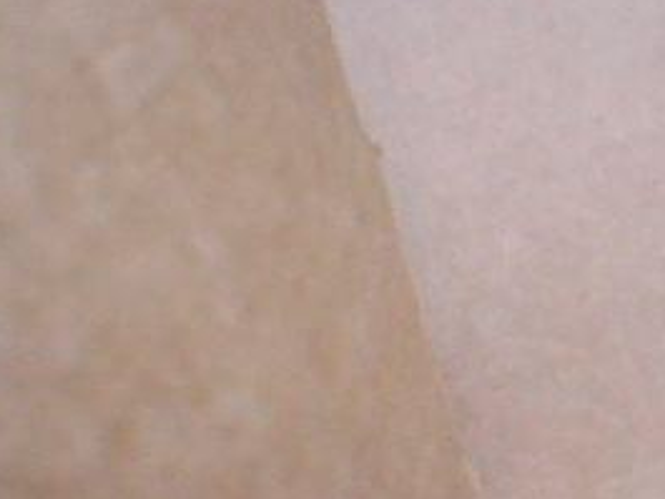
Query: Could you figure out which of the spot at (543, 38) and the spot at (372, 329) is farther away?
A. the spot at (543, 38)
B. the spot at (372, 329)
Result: A. the spot at (543, 38)
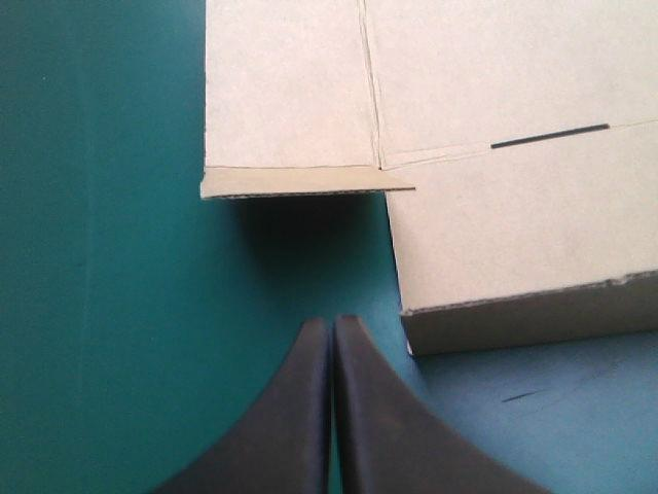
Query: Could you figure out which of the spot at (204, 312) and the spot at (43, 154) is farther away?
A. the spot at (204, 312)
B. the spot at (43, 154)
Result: B. the spot at (43, 154)
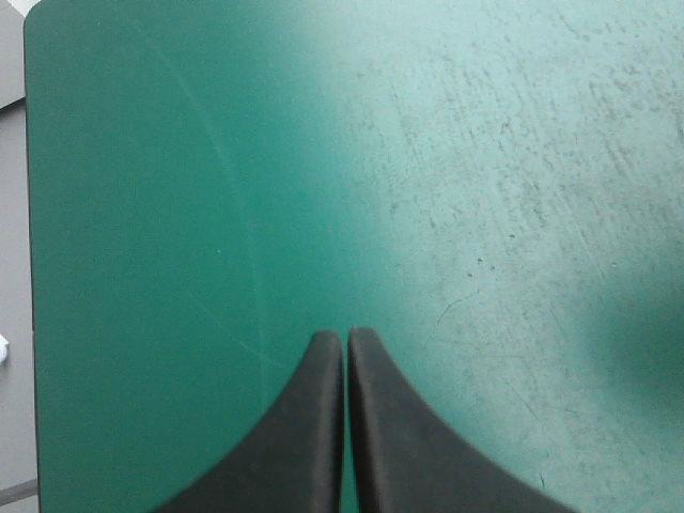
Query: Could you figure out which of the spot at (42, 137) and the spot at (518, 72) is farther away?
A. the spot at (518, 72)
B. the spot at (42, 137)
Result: B. the spot at (42, 137)
